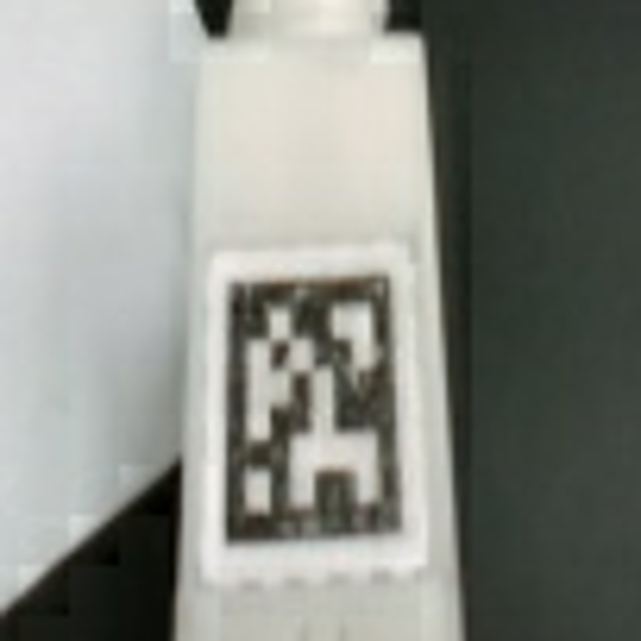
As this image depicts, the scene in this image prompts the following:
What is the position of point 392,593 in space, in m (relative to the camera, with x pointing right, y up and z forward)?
(0.008, -0.016, 0.107)

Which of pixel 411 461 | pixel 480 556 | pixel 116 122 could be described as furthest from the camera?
pixel 116 122

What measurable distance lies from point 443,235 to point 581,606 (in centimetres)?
4.0

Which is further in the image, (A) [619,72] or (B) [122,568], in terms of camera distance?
(A) [619,72]

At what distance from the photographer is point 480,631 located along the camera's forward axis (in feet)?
0.450

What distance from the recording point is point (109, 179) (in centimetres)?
16.3

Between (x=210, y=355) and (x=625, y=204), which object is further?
(x=625, y=204)

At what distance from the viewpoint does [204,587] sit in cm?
10.7

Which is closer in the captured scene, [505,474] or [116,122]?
[505,474]

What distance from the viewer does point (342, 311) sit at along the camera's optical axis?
0.118 metres

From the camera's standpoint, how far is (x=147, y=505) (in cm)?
14.4

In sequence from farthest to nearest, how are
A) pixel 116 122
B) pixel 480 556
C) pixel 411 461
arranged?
pixel 116 122 → pixel 480 556 → pixel 411 461

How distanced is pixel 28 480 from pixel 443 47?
79 millimetres

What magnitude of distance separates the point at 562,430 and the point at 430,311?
0.125 ft

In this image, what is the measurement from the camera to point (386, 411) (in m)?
0.114

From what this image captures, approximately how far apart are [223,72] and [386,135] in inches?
0.88

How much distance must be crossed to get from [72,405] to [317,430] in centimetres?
5.1

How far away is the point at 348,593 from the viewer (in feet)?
0.350

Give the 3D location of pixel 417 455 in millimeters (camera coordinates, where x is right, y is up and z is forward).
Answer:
(11, -9, 112)

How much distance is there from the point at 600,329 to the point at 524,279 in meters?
0.012

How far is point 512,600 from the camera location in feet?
0.454

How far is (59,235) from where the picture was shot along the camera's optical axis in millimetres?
159

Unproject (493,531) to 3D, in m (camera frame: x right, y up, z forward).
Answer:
(0.025, -0.017, 0.142)
